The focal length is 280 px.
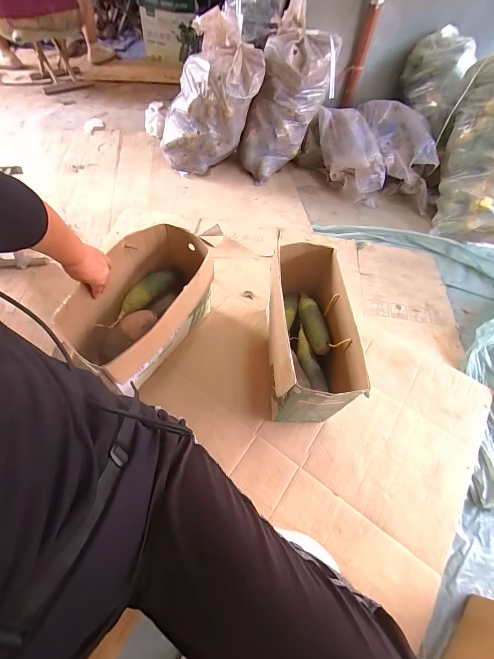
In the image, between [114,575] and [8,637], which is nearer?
[8,637]

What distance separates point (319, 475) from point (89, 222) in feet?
3.71

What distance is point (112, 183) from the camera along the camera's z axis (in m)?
1.27

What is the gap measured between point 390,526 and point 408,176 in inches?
50.87

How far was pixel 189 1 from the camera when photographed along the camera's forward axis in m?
1.80

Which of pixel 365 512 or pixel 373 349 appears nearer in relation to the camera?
pixel 365 512

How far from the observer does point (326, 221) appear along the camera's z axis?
119.4cm

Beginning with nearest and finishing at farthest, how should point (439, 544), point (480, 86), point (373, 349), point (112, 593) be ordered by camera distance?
point (112, 593) → point (439, 544) → point (373, 349) → point (480, 86)

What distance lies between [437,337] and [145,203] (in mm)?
1184

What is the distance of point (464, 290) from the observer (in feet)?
3.40

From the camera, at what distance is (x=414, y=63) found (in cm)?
123.1

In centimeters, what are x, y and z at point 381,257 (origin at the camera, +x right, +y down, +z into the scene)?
(51.9, -27.9, 109.2)

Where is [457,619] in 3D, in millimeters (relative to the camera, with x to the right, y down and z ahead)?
(409, 565, 551)

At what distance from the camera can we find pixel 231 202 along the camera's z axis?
125.5 cm

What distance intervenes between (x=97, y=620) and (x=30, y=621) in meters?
0.07

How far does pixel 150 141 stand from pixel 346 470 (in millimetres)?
1712

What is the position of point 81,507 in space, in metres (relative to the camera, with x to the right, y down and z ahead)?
(-0.149, 0.161, 0.255)

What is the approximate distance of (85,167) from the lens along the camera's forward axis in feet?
4.36

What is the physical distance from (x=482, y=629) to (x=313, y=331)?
0.62 meters

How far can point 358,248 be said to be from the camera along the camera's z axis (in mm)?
1104

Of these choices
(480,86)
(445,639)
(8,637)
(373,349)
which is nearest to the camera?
(8,637)

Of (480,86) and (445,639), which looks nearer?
(445,639)

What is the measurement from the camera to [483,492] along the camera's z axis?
0.67 m
